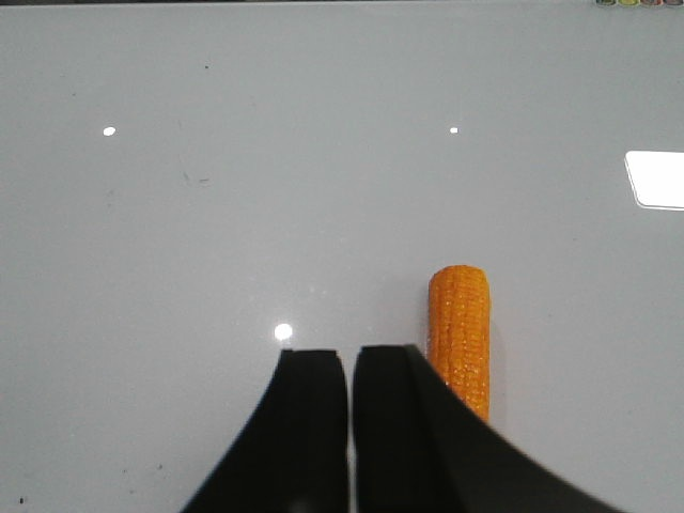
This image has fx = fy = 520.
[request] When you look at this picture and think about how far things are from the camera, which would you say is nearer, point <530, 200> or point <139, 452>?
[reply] Of the two, point <530, 200> and point <139, 452>, the one nearest the camera is point <139, 452>.
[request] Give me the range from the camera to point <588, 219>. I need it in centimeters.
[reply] Point <588, 219> appears at a camera distance of 45.6 centimeters.
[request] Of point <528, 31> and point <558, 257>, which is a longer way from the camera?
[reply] Of point <528, 31> and point <558, 257>, the one sitting further away is point <528, 31>.
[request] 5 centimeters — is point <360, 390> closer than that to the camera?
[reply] no
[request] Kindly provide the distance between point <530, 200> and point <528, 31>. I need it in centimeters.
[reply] Measured in 3D, the distance from point <530, 200> to point <528, 31> is 30.3 centimeters.
